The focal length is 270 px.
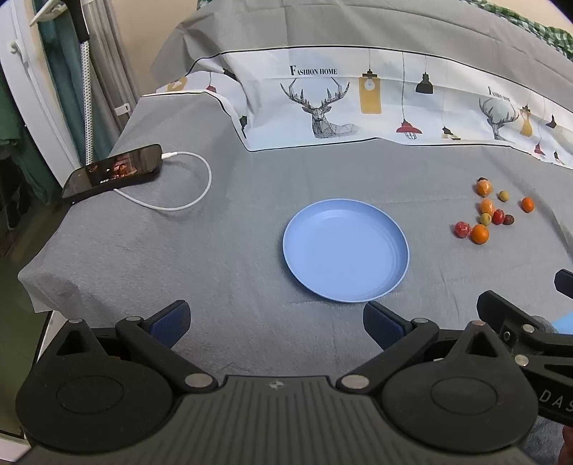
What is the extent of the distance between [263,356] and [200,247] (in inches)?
6.49

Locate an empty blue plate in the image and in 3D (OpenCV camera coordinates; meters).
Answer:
(346, 250), at (0.105, 0.019, 0.410)

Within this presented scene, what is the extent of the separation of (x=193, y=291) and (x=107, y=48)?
926mm

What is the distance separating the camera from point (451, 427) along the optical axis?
0.122 ft

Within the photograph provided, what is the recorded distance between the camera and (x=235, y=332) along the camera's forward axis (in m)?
0.328

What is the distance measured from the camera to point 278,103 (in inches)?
24.91

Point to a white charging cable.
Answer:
(209, 179)

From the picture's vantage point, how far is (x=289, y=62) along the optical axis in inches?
23.10

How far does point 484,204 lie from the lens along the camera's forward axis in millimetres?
435

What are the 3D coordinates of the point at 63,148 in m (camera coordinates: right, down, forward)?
(-0.824, -0.346, 0.724)

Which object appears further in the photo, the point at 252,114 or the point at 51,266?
the point at 252,114

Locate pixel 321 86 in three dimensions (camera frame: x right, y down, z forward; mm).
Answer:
(113, -410, 626)

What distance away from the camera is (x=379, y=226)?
42.6 cm

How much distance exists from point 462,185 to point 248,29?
655mm

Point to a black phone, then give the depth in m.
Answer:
[113, 170], 0.311 m

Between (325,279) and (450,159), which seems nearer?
(325,279)

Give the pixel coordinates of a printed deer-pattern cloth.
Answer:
(358,96)

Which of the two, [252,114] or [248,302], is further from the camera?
[252,114]

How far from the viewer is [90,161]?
58.6 centimetres

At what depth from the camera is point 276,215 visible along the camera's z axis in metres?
0.465

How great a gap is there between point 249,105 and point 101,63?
1.626 ft
